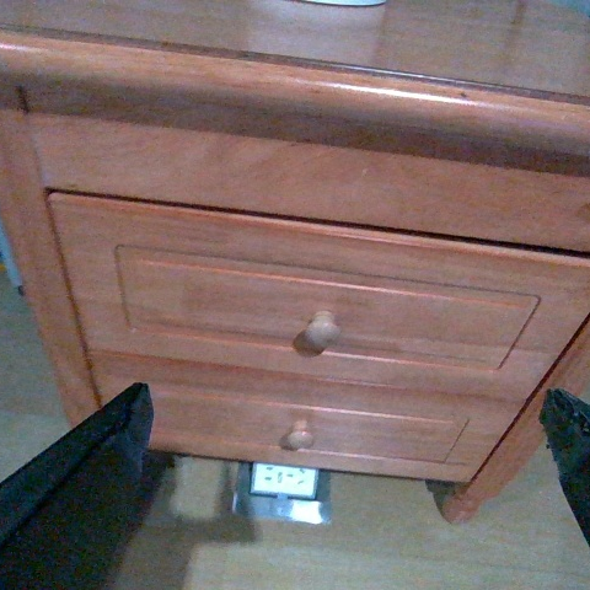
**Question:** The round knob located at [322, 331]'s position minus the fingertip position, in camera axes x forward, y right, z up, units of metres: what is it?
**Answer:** (0.240, 0.005, 0.001)

